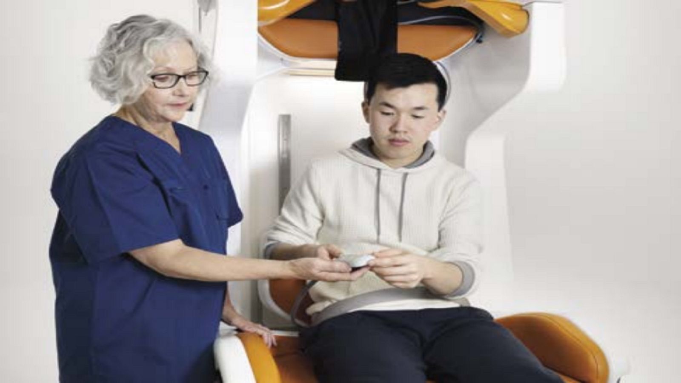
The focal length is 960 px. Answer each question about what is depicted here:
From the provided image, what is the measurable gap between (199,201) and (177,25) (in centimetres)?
30

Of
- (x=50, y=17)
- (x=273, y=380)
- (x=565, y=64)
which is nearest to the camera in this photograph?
(x=273, y=380)

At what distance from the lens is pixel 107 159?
1500 millimetres

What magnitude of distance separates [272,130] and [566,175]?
43.2 inches

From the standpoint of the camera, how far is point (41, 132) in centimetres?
253

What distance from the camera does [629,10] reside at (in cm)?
278

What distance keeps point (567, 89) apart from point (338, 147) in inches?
37.3

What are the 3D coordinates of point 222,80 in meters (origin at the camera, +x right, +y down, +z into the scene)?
(-0.21, -0.20, 1.74)

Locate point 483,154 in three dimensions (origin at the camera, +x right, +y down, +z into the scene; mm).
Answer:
(317, -81, 2123)

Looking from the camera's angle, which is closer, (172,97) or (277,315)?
(172,97)

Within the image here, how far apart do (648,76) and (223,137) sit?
1.50 metres

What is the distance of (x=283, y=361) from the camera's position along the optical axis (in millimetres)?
1724

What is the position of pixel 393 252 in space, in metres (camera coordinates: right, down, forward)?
(0.09, 0.10, 1.60)

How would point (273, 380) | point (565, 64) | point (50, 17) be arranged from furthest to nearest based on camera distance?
point (50, 17) → point (565, 64) → point (273, 380)

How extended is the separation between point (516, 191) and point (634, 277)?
0.44m

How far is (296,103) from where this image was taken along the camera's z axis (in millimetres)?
2156

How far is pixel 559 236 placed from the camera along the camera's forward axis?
288 cm

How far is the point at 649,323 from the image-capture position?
2.85m

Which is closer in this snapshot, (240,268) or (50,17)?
(240,268)

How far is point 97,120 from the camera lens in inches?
101

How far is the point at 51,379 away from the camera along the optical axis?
2.63m

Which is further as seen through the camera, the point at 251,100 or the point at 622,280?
the point at 622,280

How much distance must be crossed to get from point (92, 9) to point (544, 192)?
1.39 m
